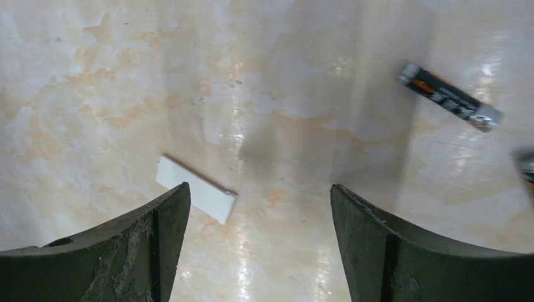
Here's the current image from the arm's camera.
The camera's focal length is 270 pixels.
- Would you say the cover plate or the battery is farther from the camera?
- the cover plate
- How long is the battery physically?
- 1.7 inches
- What's the z-distance of the counter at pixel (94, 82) from the camera?
- 7.6 inches
